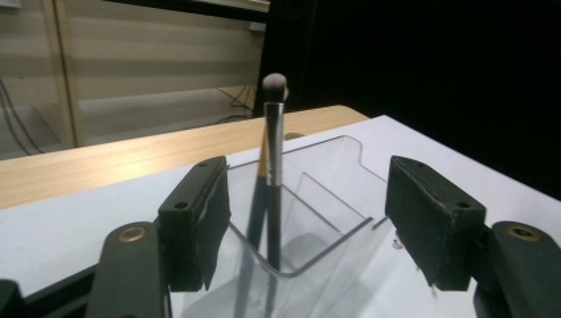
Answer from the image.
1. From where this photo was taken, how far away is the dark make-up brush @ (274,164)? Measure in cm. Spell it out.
Fourteen centimetres
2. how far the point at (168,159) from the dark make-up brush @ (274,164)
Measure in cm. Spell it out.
Twenty-four centimetres
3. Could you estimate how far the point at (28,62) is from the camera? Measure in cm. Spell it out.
One hundred three centimetres
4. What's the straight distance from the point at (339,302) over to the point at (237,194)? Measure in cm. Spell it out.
Twelve centimetres
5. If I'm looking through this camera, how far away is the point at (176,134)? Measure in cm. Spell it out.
Thirty-nine centimetres
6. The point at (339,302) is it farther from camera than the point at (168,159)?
No
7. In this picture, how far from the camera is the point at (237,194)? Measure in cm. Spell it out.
Fifteen centimetres
